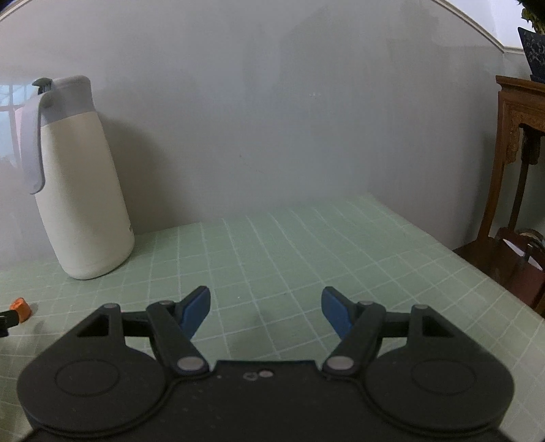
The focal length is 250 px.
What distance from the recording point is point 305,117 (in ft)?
1.311

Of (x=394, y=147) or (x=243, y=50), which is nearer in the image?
(x=243, y=50)

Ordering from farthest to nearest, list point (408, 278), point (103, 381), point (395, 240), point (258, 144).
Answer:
point (258, 144), point (395, 240), point (408, 278), point (103, 381)

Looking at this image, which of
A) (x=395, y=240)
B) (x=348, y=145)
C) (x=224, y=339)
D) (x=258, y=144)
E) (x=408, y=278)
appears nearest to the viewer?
(x=224, y=339)

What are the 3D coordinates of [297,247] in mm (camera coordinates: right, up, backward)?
(40, -19, -323)

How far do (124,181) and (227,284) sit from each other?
0.822ft

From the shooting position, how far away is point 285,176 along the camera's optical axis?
43.3 centimetres

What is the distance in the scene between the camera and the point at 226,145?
38.5 centimetres

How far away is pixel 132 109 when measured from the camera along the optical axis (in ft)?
1.043

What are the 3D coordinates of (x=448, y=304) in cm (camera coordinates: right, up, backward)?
(18.4, -7.3, -20.2)

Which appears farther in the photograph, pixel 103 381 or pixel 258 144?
pixel 258 144

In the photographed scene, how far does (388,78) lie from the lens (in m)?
0.401

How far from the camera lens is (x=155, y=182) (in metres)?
0.376

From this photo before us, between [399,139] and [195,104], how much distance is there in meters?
0.410

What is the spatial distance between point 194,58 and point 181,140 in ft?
0.442

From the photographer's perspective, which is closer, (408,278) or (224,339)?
(224,339)

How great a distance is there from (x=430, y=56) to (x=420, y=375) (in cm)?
66.7

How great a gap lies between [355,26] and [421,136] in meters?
0.290

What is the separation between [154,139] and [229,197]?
0.515ft

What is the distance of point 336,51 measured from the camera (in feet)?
1.174

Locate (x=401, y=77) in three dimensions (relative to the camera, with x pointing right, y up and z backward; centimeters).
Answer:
(28.5, 32.5, -40.7)

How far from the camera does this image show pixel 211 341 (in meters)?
0.199

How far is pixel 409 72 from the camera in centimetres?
40.5
